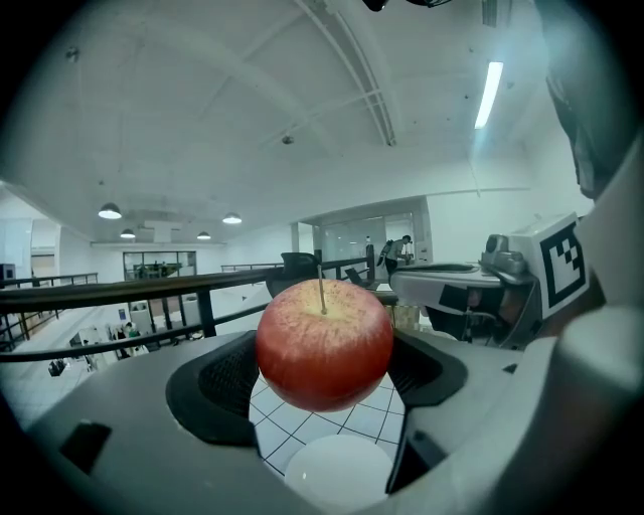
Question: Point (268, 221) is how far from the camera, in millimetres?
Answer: Close to 4206 mm.

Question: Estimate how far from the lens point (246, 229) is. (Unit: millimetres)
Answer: Maybe 4645 mm.

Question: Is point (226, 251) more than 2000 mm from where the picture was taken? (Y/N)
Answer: Y

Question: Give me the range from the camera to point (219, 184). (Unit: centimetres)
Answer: Somewhere near 337.8 cm.

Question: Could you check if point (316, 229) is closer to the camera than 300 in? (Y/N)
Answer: Y

